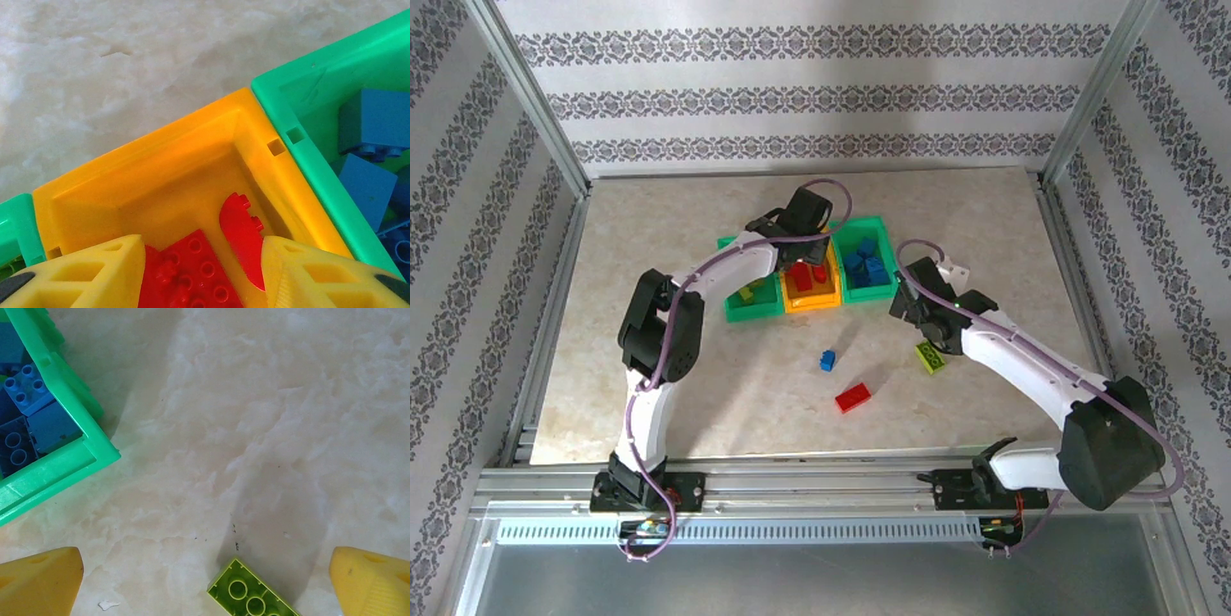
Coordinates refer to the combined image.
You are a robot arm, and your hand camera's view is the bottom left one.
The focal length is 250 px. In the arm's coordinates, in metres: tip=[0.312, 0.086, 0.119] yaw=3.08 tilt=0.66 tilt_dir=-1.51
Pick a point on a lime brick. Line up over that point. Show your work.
Lime brick: pixel (253, 598)
Where the gripper would land: (219, 537)
Gap right in the picture ≈ 0.023 m
Gap up in the picture ≈ -0.040 m
Picture right, in the arm's axes = (cos(yaw), sin(yaw)) = (cos(3.08), sin(3.08)) = (-0.998, 0.062)
Picture up, in the arm's axes = (-sin(yaw), cos(yaw)) = (-0.062, -0.998)
Move = gap right × picture right + gap up × picture up = 0.023 × (-0.998, 0.062) + (-0.040) × (-0.062, -0.998) = (-0.020, 0.041) m
New position = tip + move = (0.312, 0.086) + (-0.020, 0.041) = (0.292, 0.127) m
Length of the move = √((-0.020)² + 0.041²) = 0.046 m
Lined up to begin with (within 0.02 m)? 0.046 ≥ 0.02, so no
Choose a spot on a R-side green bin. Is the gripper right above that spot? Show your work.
R-side green bin: pixel (61, 472)
Where the gripper would land: (219, 537)
Gap right in the picture ≈ -0.112 m
Gap up in the picture ≈ 0.048 m
Picture right, in the arm's axes = (cos(yaw), sin(yaw)) = (cos(3.08), sin(3.08)) = (-0.998, 0.062)
Picture up, in the arm's axes = (-sin(yaw), cos(yaw)) = (-0.062, -0.998)
Move = gap right × picture right + gap up × picture up = -0.112 × (-0.998, 0.062) + 0.048 × (-0.062, -0.998) = (0.109, -0.055) m
New position = tip + move = (0.312, 0.086) + (0.109, -0.055) = (0.421, 0.031) m
Length of the move = √(0.109² + (-0.055)²) = 0.122 m
Lined up (within 0.02 m)? 0.122 ≥ 0.02, so no
